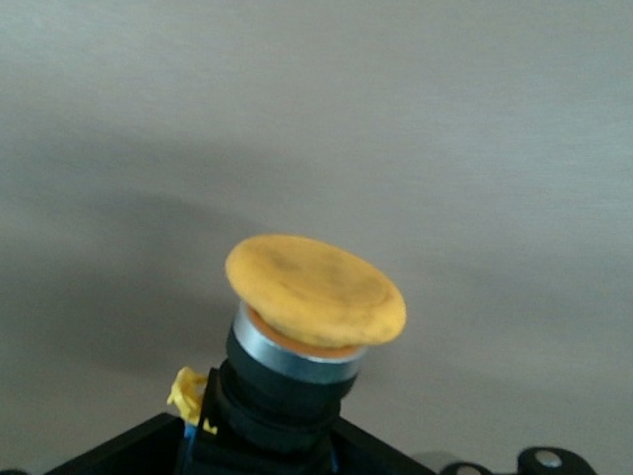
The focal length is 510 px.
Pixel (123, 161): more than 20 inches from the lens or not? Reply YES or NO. NO
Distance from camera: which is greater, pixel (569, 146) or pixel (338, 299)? pixel (569, 146)
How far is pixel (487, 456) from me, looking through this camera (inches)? 9.2
